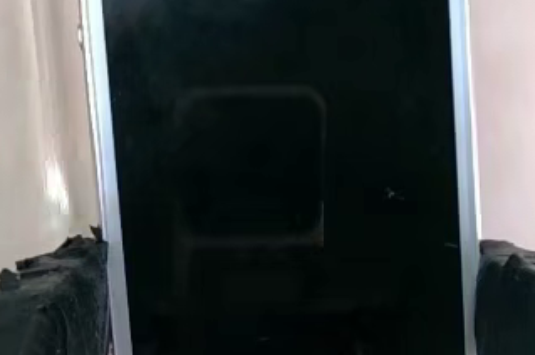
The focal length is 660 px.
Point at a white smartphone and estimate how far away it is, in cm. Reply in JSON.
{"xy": [275, 5], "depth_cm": 8.9}
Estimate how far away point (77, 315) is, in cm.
7.8
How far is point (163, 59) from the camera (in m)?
0.089
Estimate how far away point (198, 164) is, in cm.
9.0
